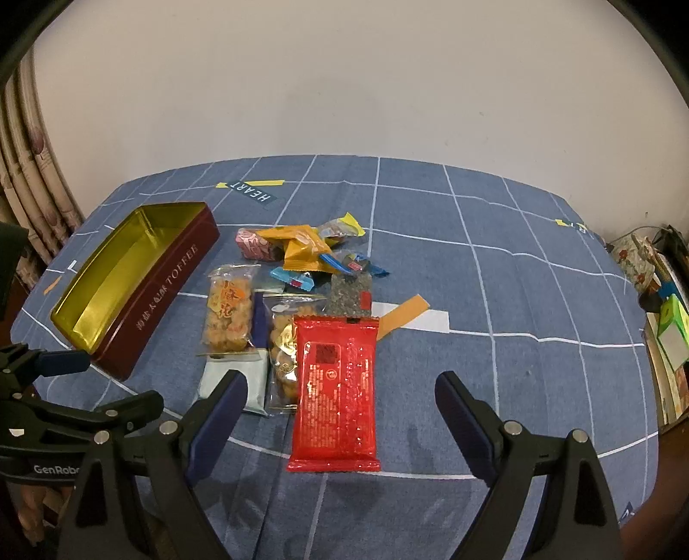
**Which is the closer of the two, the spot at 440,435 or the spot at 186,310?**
The spot at 440,435

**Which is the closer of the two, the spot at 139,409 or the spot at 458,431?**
The spot at 458,431

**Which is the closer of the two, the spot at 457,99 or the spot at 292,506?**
The spot at 292,506

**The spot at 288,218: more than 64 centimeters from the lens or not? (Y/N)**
N

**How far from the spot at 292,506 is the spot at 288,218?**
Around 31.9 centimeters

